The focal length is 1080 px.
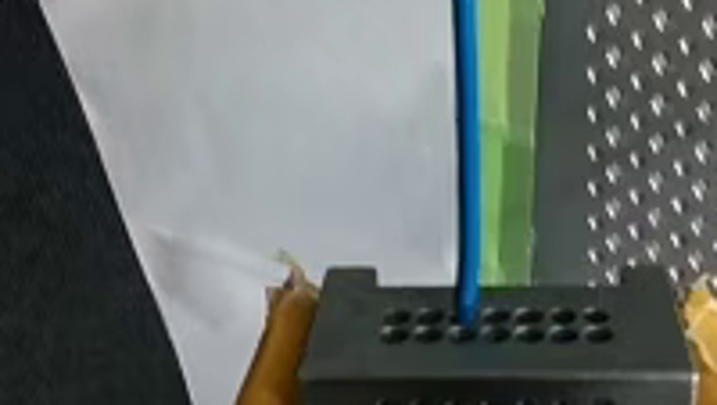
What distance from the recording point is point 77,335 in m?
0.75

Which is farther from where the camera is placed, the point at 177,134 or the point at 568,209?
the point at 177,134

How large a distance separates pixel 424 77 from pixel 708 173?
0.14 m

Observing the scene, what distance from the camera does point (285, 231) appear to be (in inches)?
24.87

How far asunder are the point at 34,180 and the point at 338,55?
0.26 m

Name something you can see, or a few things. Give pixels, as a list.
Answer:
- thin blue cable [464, 12]

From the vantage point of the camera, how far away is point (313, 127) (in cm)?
56.7

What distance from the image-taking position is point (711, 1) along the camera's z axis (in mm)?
408

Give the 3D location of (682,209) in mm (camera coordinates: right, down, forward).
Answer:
(145, 3, 471)

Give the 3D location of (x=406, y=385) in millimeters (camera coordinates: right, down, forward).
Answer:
(5, 18, 107)

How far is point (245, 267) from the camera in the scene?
0.68 metres

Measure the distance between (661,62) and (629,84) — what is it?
0.02 m

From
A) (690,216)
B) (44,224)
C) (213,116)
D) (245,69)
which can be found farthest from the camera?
(44,224)

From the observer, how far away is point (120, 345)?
2.528 feet

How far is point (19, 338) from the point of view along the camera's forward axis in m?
0.72

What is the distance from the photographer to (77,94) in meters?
0.67

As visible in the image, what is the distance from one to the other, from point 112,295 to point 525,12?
0.41 meters

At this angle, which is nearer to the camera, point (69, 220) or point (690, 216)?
point (690, 216)
